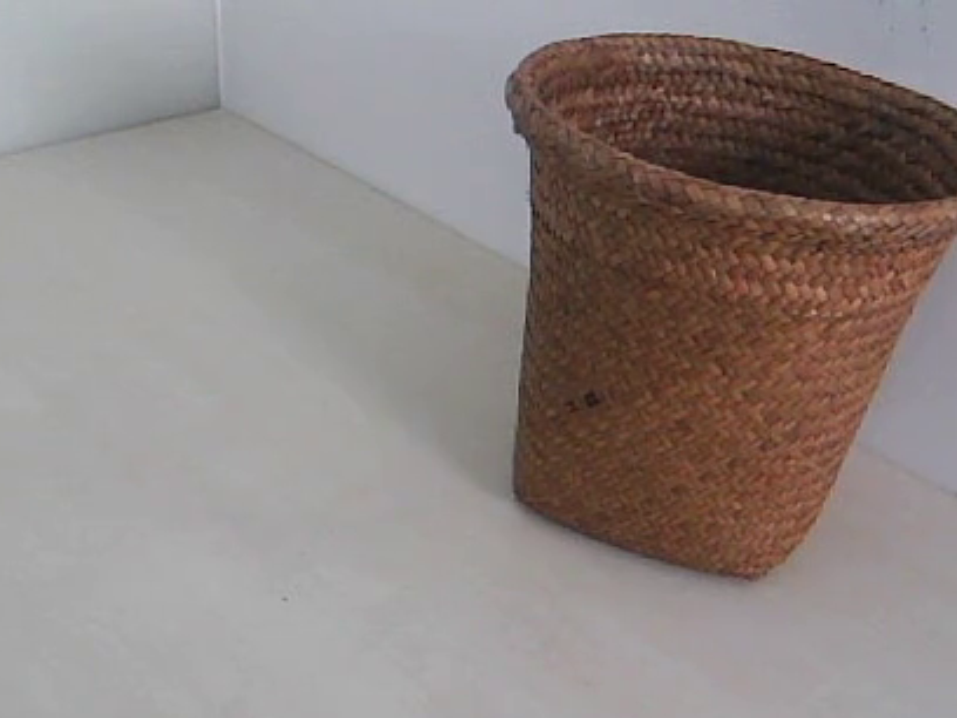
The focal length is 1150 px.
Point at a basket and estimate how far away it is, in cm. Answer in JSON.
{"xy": [714, 353], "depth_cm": 56.1}
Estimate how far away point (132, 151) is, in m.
1.038
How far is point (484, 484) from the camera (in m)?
0.712
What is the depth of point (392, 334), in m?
0.842
